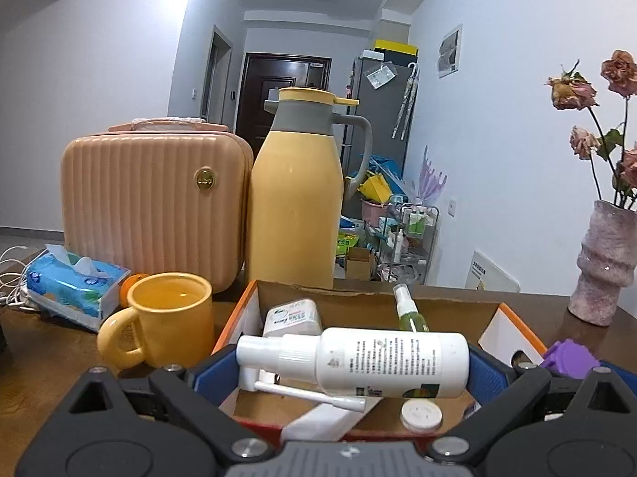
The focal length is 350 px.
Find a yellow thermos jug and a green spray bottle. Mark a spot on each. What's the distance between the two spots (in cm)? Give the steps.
Yellow thermos jug: at (295, 200), depth ≈ 44.7 cm
Green spray bottle: at (411, 313), depth ≈ 38.4 cm
Gap across the image ≈ 19.8 cm
Depth gap = 44.7 − 38.4 = 6.3 cm
Distance = √(gap across the image² + depth gap²) = √(19.8² + 6.3²) = 20.8 cm
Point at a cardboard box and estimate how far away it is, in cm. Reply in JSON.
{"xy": [247, 310], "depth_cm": 35.9}
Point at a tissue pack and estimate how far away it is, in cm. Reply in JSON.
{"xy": [70, 285], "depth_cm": 31.6}
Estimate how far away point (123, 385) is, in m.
0.08
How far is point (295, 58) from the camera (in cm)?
403.3
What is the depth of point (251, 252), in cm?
47.6
